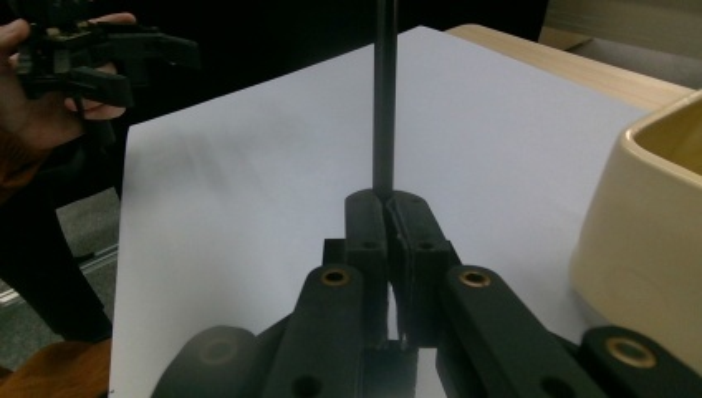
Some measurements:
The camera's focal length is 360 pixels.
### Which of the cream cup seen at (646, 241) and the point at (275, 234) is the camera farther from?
The point at (275, 234)

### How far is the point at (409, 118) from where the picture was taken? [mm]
Approximately 401 mm

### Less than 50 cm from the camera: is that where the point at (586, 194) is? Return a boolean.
True

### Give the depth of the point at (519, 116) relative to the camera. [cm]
Approximately 36.7 cm

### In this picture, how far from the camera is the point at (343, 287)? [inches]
Approximately 2.6 in

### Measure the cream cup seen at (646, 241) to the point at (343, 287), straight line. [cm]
Approximately 15.8 cm

